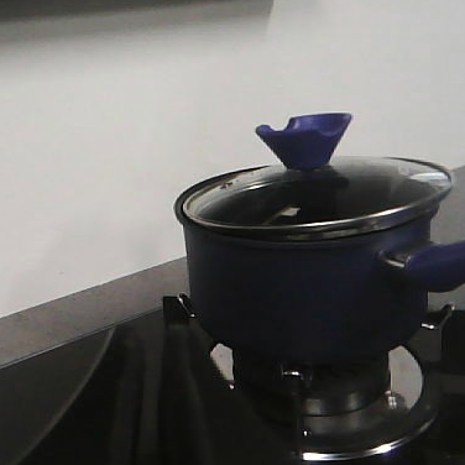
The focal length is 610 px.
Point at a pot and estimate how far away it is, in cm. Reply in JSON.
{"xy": [314, 261], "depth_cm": 33.4}
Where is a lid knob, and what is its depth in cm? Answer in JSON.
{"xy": [306, 144], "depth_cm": 37.1}
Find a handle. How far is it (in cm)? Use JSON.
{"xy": [440, 267], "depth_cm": 31.2}
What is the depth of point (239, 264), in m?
0.36
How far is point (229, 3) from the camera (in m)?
0.65
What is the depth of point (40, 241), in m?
0.60
